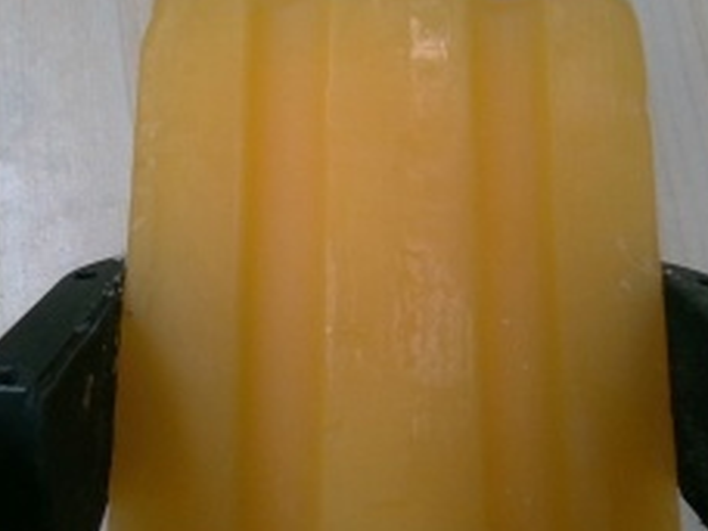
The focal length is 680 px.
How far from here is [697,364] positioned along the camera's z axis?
8.1 cm

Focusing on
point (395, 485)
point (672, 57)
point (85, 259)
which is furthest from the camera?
point (672, 57)

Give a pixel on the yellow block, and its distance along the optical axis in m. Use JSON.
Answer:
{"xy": [392, 305], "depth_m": 0.079}

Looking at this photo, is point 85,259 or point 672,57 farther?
point 672,57

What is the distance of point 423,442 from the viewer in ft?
0.25

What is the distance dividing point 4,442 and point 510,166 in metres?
0.06

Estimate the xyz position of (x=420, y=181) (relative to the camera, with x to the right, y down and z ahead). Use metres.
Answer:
(0.008, -0.010, 0.082)

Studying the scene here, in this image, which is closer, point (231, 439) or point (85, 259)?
point (231, 439)

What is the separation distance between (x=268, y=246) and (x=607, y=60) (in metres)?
0.05

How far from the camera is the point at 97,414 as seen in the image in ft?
0.24

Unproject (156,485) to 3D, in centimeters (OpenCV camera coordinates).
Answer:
(-2.3, 2.5, 7.7)

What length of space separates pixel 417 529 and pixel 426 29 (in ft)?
0.20

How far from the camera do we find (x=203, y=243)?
0.264ft

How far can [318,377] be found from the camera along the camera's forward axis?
7.8cm

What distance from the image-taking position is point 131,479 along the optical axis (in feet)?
0.26

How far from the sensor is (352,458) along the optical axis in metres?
0.08

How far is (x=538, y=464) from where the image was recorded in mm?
79

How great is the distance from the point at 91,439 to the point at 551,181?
0.06 meters
